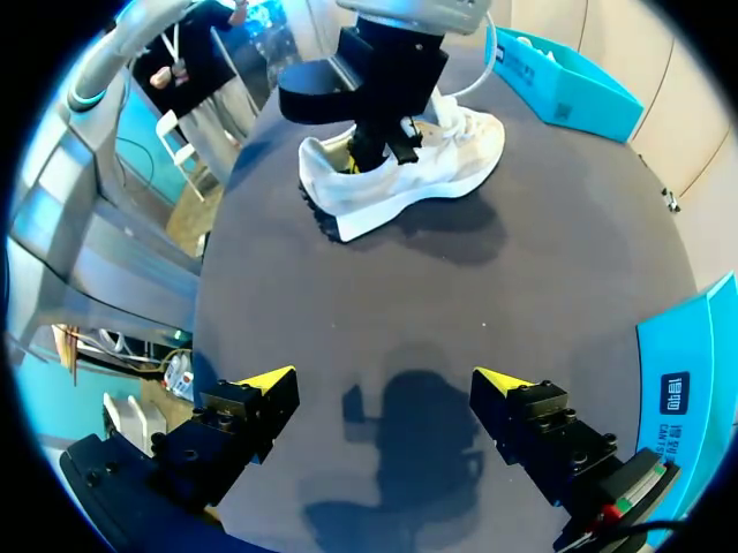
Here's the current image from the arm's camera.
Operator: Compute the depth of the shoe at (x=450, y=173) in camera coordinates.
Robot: Depth: 0.244m.
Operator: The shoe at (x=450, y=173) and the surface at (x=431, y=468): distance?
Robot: That's roughly 0.319m.
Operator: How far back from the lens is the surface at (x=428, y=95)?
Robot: Depth: 0.146m.
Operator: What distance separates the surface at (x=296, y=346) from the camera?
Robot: Close to 0.255m.
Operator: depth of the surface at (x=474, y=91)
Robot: About 0.381m from the camera.
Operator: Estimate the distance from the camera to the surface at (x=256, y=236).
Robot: It's about 0.315m away.
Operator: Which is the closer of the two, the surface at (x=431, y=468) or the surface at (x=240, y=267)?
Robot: The surface at (x=431, y=468).
